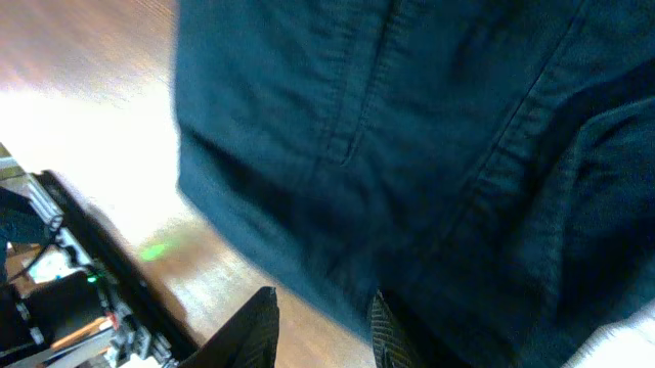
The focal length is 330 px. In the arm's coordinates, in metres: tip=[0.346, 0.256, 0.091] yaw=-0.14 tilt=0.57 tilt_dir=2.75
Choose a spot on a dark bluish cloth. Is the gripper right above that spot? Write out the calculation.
Dark bluish cloth: at (417, 151)
Where the gripper would land: (423, 204)
Error right in the picture: about -0.005 m
Error up in the picture: about 0.029 m
Picture right, in the arm's axes = (cos(yaw), sin(yaw)) = (cos(-0.14), sin(-0.14)) = (0.990, -0.140)
Picture up, in the arm's axes = (-sin(yaw), cos(yaw)) = (0.140, 0.990)
Move = error right * picture right + error up * picture up = -0.005 * (0.990, -0.140) + 0.029 * (0.140, 0.990) = (-0.001, 0.029) m
Goal = tip + move = (0.346, 0.256) + (-0.001, 0.029) = (0.345, 0.285) m
Distance to move = sqrt((-0.001)^2 + 0.029^2) = 0.029 m
Lined up (within 0.02 m)? 0.029 >= 0.02, so no
